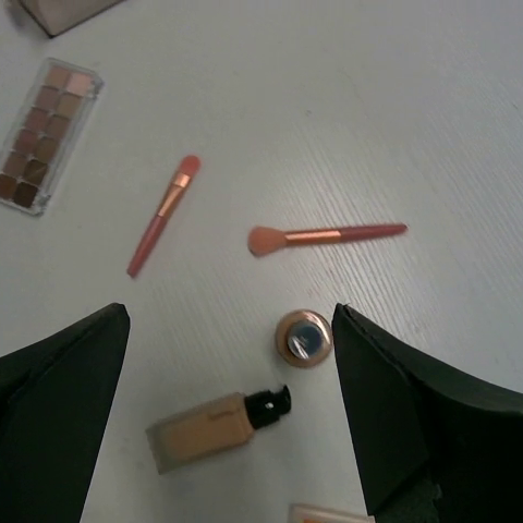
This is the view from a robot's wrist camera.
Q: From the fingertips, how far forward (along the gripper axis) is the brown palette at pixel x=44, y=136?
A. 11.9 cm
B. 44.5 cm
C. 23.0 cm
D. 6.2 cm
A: C.
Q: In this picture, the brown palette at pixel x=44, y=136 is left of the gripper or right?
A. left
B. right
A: A.
